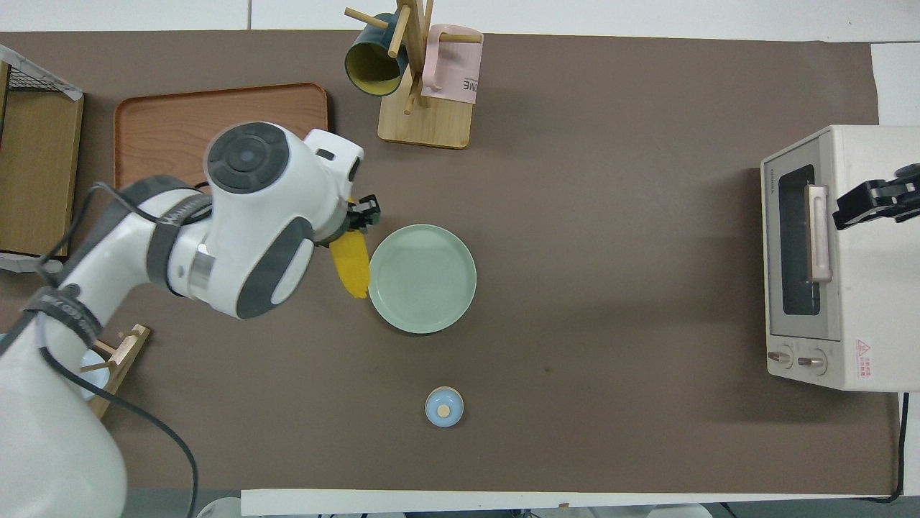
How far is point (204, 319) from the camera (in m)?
0.839
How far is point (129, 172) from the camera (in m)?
0.854
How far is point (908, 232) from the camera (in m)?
0.653
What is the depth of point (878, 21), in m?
0.889
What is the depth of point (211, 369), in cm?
82.9
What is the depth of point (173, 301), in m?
0.841
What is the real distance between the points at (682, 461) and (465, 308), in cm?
44.4
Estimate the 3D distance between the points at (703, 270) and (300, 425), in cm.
73.7
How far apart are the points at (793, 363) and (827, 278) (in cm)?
15.1
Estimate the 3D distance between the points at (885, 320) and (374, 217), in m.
0.759
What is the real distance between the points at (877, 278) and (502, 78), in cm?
63.7
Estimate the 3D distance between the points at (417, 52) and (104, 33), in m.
0.631
